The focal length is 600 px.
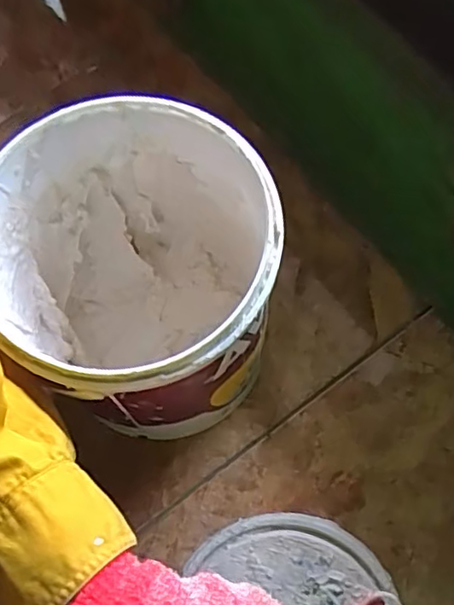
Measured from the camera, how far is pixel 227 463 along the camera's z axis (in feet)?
1.579

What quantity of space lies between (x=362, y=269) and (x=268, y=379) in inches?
5.17

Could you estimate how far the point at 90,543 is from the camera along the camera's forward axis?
272 millimetres

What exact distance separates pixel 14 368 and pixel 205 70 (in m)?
0.414

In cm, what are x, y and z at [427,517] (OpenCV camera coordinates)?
(15.7, 16.9, 45.9)

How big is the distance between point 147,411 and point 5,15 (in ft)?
1.696

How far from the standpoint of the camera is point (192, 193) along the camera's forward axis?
18.13 inches

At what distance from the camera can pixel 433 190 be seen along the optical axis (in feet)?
1.483

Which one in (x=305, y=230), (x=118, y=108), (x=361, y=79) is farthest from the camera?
(x=305, y=230)

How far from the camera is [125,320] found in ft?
1.710

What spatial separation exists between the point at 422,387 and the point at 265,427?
13.5 cm

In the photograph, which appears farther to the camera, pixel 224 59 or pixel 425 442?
pixel 224 59

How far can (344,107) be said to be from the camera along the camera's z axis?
49.3cm

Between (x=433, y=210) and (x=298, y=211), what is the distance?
0.135 metres

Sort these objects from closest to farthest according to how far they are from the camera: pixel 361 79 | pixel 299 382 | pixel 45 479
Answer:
1. pixel 45 479
2. pixel 361 79
3. pixel 299 382

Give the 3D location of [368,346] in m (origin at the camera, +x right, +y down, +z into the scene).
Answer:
(0.122, 0.040, 0.523)

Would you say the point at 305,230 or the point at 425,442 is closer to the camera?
the point at 425,442

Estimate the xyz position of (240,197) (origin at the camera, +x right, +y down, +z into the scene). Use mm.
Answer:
(9, -70, 419)

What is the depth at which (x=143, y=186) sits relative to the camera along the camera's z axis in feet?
1.540

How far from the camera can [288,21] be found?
496mm

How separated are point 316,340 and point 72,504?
28.8 centimetres

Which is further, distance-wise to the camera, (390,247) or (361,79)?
(390,247)

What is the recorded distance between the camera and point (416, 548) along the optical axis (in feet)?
1.474
